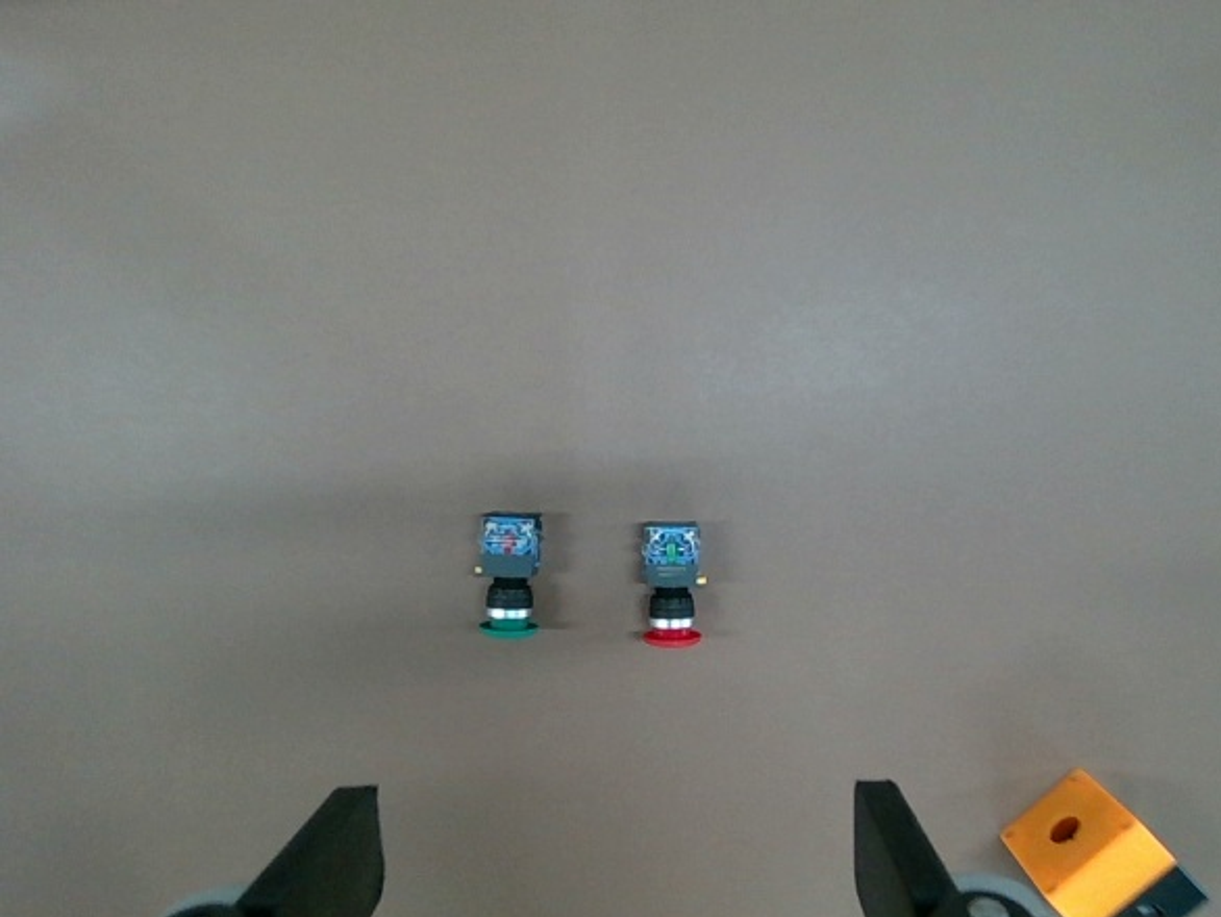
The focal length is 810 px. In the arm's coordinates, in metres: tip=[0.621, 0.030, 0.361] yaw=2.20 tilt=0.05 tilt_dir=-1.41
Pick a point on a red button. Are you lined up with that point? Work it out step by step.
Red button: at (669, 582)
Where the gripper would land: (673, 547)
Error right in the image ≈ -0.002 m
Error up in the image ≈ -0.022 m
Image right, in the arm's axes = (cos(yaw), sin(yaw)) = (cos(2.20), sin(2.20)) = (-0.589, 0.808)
Image up, in the arm's axes = (-sin(yaw), cos(yaw)) = (-0.808, -0.589)
Move = error right × image right + error up × image up = -0.002 × (-0.589, 0.808) + (-0.022) × (-0.808, -0.589) = (0.019, 0.011) m
Target = tip + move = (0.621, 0.030) + (0.019, 0.011) = (0.640, 0.041) m
Length of the move = √(0.019² + 0.011²) = 0.022 m
Lined up (within 0.02 m)? 0.022 ≥ 0.02, so no
